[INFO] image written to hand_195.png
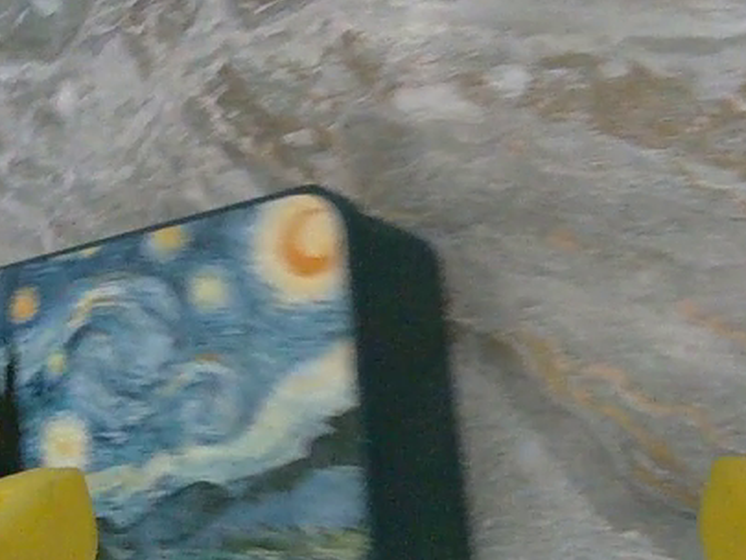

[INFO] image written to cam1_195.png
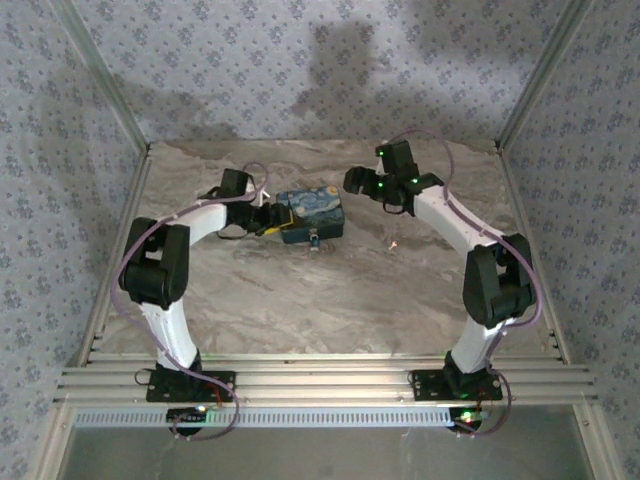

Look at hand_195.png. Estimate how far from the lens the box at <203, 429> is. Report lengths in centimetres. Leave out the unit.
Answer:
21.2
